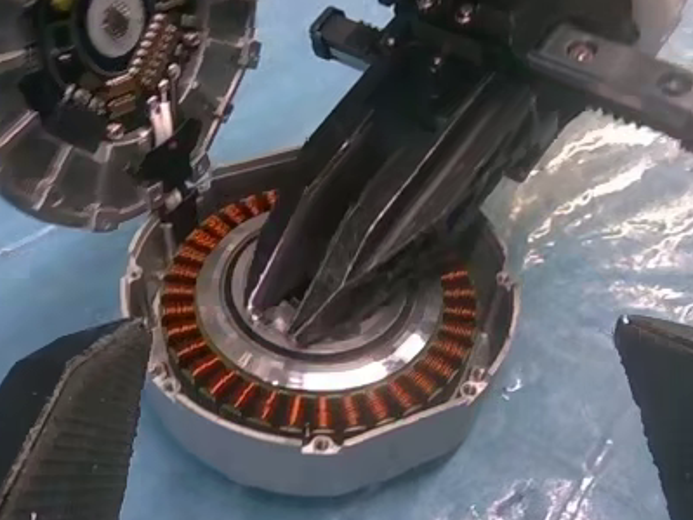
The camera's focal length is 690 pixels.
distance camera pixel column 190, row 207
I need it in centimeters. 18.0 cm.
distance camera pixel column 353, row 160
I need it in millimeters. 160 mm.
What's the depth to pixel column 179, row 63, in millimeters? 169 mm.
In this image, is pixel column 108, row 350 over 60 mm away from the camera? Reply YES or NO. YES.
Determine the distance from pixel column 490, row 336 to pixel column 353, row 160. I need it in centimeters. 5.2 cm.
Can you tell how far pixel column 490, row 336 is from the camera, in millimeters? 163 mm.
